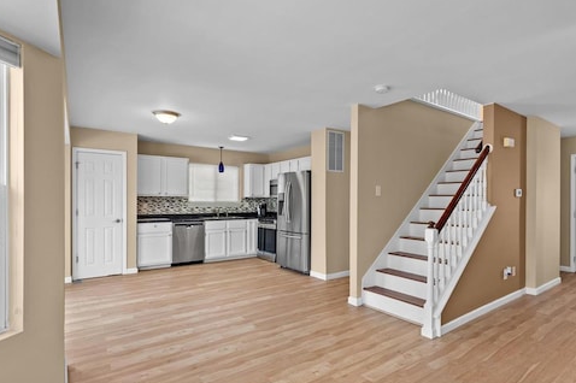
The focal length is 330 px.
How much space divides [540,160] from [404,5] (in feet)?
12.4

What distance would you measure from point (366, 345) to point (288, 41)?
256 centimetres

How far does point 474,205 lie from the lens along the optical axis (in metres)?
3.57

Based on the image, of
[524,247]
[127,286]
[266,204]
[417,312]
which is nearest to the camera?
[417,312]

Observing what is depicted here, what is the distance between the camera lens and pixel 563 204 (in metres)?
5.50

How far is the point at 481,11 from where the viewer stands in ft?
6.35

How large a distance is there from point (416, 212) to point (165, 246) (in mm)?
4496

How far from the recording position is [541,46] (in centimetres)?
235

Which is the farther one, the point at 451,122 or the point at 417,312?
the point at 451,122

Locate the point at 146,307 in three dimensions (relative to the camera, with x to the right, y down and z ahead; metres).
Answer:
(-1.64, 1.37, 3.95)

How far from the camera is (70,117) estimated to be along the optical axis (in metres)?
4.79

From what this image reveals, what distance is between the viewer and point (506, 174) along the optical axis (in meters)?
3.95

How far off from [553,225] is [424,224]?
2.11m

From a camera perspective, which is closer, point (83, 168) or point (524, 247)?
point (524, 247)

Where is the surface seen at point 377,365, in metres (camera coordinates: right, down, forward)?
(0.70, 1.35, 2.44)

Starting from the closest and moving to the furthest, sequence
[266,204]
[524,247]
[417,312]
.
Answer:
[417,312] → [524,247] → [266,204]

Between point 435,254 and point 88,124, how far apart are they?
5187mm

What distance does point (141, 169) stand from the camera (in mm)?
6372

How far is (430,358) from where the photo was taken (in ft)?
8.25

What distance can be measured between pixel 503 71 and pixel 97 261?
6089 mm

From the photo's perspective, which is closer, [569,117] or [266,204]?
[569,117]

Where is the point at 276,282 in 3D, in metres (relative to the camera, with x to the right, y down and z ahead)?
(-0.16, 1.41, 5.04)

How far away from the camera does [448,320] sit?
309cm
